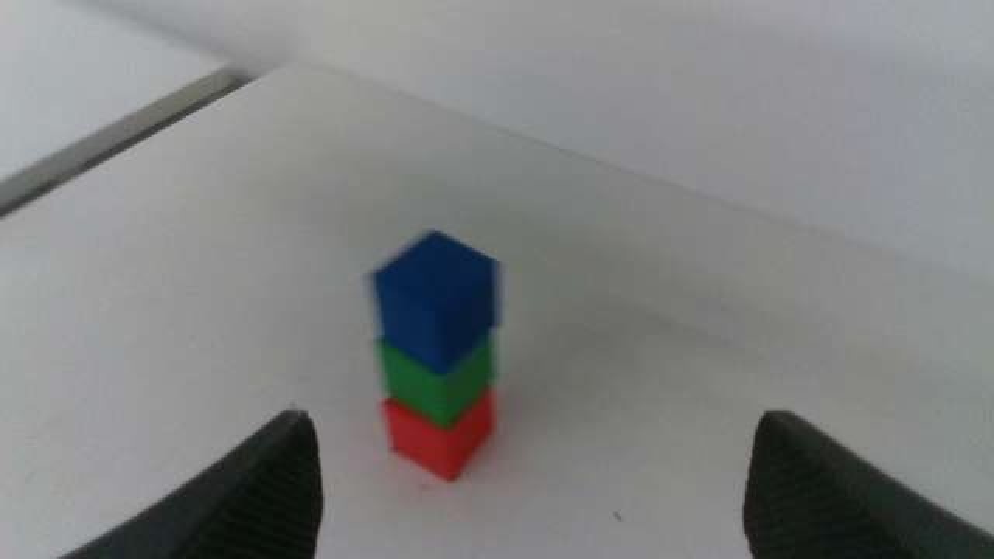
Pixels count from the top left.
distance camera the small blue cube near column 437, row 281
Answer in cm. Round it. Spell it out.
thirty-six centimetres
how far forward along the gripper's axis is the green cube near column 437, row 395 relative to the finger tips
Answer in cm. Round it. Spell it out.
twenty-five centimetres
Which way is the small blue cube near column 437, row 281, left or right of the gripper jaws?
left
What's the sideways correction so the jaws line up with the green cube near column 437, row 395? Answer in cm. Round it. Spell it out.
four centimetres to the left
